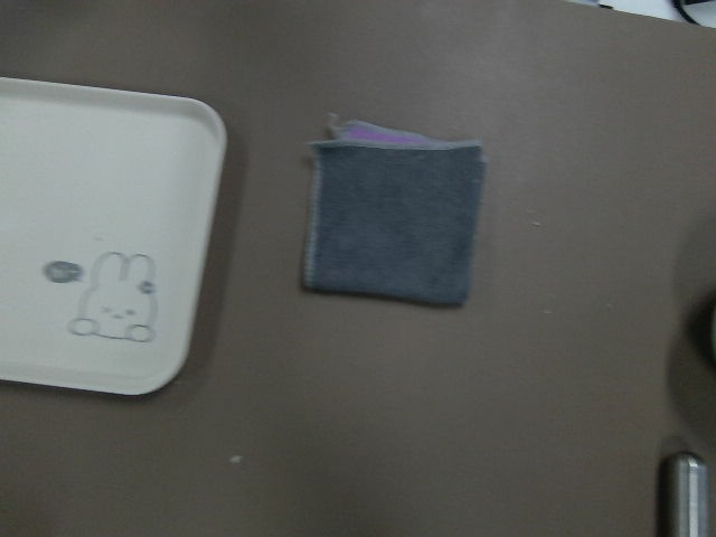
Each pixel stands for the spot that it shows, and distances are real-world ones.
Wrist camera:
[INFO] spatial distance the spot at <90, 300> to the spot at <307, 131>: 204 mm
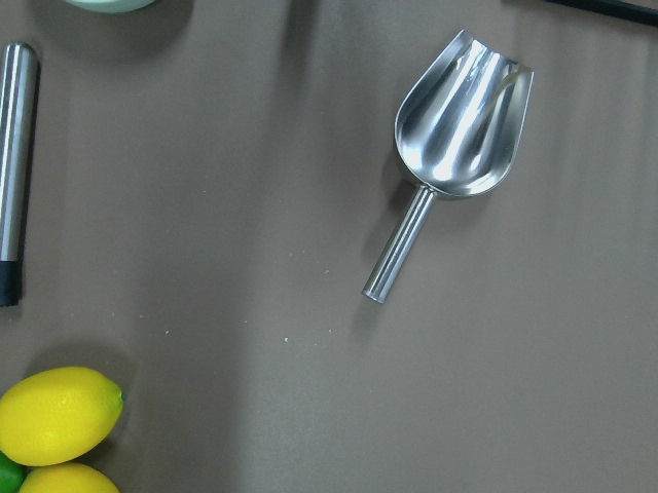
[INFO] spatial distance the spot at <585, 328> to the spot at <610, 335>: 24 mm
